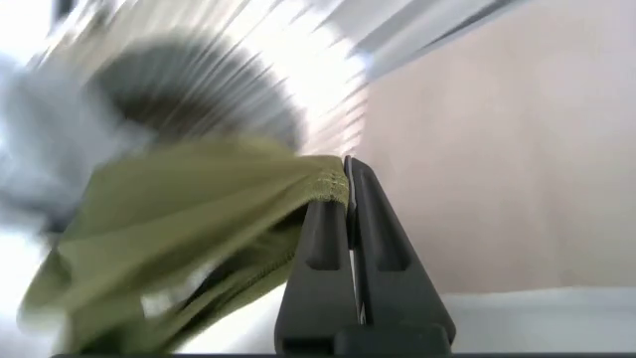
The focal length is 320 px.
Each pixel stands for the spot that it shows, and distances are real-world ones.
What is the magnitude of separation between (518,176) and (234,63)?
0.712 metres

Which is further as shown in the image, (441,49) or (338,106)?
(441,49)

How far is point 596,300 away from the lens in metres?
0.643

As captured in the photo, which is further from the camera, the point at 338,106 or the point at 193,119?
the point at 193,119

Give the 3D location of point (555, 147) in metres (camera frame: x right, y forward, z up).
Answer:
(0.564, 0.749, 0.078)

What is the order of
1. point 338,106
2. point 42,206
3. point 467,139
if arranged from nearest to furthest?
point 42,206 → point 338,106 → point 467,139

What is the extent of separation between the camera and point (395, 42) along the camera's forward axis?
126.0cm

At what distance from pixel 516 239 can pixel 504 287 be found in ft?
0.390

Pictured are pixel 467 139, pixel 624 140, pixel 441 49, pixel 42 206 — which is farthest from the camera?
pixel 441 49

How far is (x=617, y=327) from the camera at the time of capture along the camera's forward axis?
0.624m

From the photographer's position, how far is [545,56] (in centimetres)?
81.6

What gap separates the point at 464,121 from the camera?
0.919 meters

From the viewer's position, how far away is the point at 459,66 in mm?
973

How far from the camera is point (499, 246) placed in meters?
0.783

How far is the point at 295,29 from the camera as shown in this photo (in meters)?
0.533

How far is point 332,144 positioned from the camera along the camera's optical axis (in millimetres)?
527

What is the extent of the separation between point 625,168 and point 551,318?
13.89 inches

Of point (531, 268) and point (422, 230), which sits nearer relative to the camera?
point (531, 268)

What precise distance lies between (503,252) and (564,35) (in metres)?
0.566

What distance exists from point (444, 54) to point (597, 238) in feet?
2.169

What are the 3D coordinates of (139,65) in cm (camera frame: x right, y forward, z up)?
(-28.9, 52.0, 18.9)

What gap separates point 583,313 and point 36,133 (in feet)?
3.040

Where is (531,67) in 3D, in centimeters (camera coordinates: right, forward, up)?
(56.4, 83.2, 29.7)
